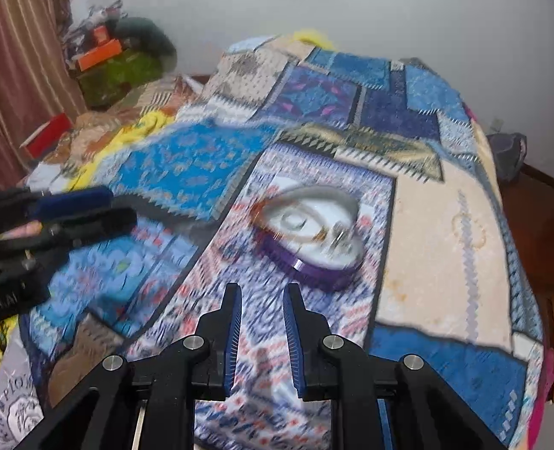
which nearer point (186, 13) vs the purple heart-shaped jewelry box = purple heart-shaped jewelry box
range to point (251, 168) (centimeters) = 31.3
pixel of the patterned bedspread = (437, 252)
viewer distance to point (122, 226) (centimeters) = 12.4
